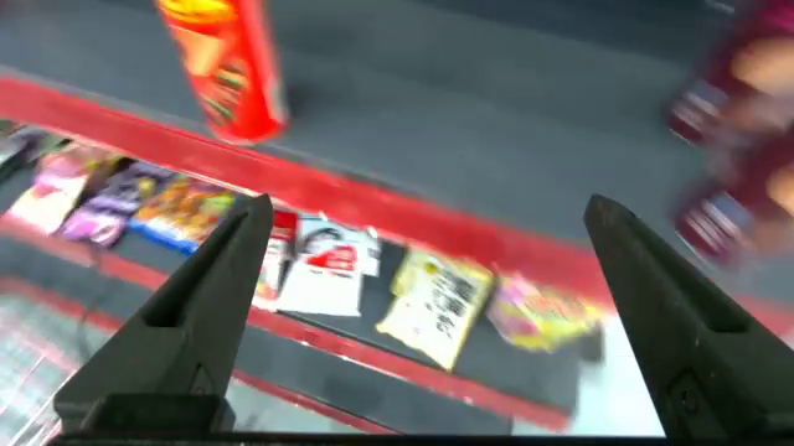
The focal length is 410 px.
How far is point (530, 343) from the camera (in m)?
0.67
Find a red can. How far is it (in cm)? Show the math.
Location: (223, 68)
Edge pixels: (187, 76), (275, 53)
Size in pixels = √((275 - 187)² + (76 - 53)²) = 91 px
Actual size ≈ 6.1 cm
Depth = focal length × actual size / size in pixels = 410 × 6.1 / 91 = 27.5 cm
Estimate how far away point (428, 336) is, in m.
0.67
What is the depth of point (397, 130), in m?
0.36
